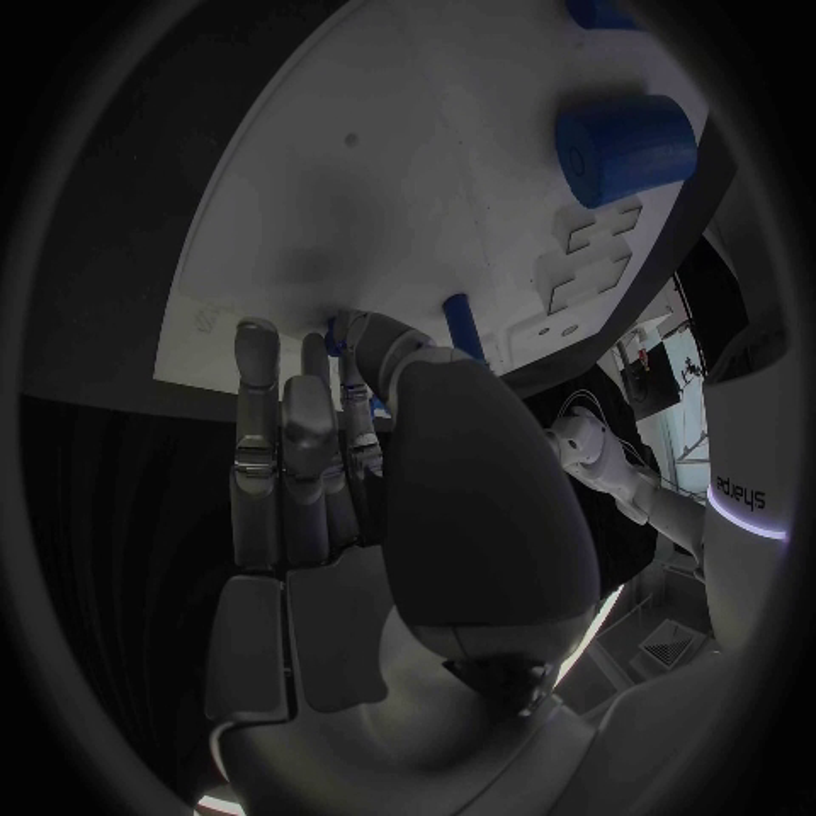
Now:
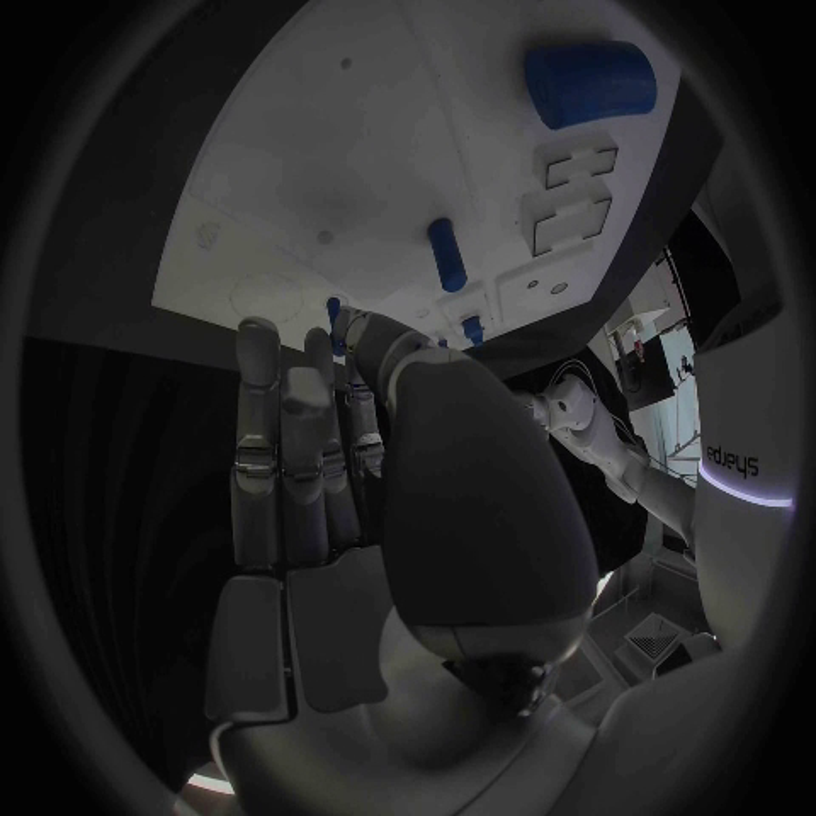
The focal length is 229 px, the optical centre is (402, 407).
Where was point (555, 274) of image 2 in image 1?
[566, 320]
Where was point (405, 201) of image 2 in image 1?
[420, 282]
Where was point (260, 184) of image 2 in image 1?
[258, 278]
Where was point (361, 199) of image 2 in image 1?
[371, 285]
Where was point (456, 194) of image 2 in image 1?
[474, 270]
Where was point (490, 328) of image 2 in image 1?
[499, 370]
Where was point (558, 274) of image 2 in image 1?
[570, 319]
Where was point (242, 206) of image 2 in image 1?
[239, 300]
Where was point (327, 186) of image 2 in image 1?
[333, 275]
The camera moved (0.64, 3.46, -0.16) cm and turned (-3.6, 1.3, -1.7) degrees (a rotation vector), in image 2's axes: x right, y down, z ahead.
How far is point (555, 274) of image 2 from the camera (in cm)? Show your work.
In image 1: (566, 320)
Lens distortion: too large to triangulate
Depth ≈ 20.3 cm
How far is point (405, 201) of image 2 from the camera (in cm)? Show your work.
In image 1: (420, 282)
Lens distortion: too large to triangulate
Depth ≈ 10.8 cm
